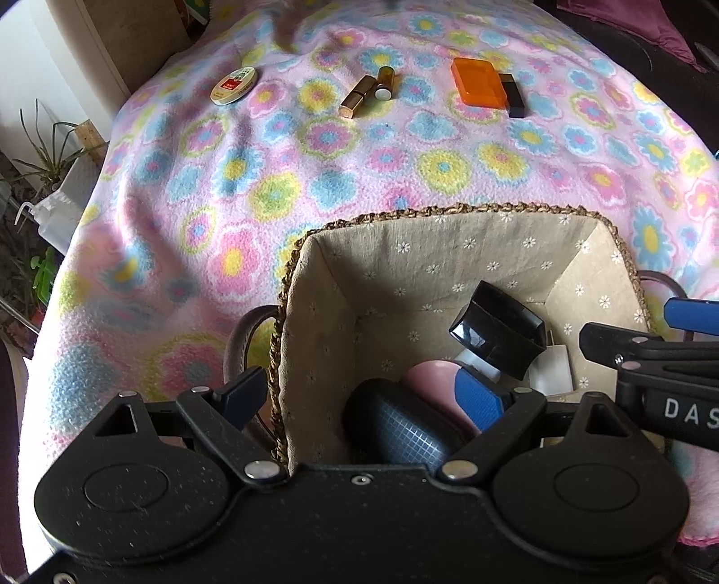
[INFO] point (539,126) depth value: 32.8cm
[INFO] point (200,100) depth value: 37.6cm
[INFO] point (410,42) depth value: 38.6cm
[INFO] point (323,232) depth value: 20.7cm
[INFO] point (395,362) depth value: 25.4cm
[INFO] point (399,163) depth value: 28.8cm
